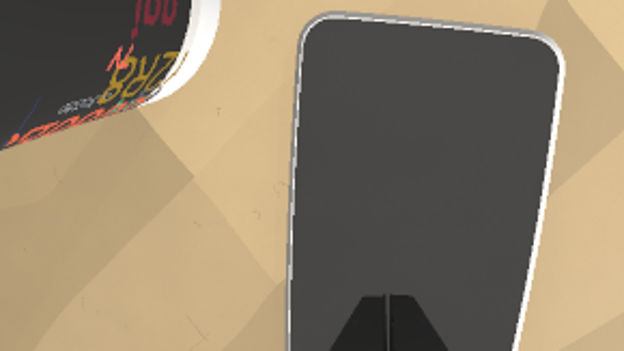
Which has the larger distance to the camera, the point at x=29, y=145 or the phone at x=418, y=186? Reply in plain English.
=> It's the point at x=29, y=145.
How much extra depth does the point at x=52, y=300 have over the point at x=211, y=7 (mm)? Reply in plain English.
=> Around 49 mm deeper.
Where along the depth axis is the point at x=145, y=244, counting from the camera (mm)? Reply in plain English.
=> Roughly 181 mm from the viewpoint.
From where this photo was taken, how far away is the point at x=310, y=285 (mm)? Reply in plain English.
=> About 163 mm from the camera.
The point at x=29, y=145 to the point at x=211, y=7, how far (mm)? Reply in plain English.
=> About 88 mm apart.
